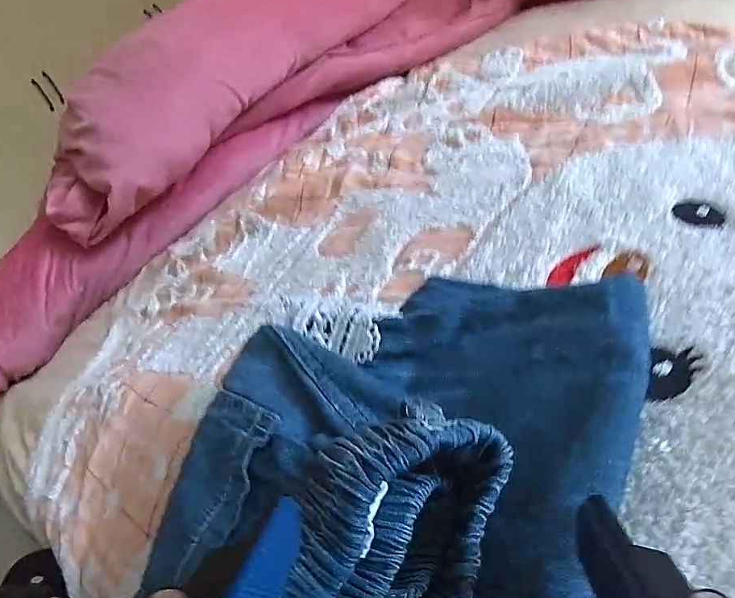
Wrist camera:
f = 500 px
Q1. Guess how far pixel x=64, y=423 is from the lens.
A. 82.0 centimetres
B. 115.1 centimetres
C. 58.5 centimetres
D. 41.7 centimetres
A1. D

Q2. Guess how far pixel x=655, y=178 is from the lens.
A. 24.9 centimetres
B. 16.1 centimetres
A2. A

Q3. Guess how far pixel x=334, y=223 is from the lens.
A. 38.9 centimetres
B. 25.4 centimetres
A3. A

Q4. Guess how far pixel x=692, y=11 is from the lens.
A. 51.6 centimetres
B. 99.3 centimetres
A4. A

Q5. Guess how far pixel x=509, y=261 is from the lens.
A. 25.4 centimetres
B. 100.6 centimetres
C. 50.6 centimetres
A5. A

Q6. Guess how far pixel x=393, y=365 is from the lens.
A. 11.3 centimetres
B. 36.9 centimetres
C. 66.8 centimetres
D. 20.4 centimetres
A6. D

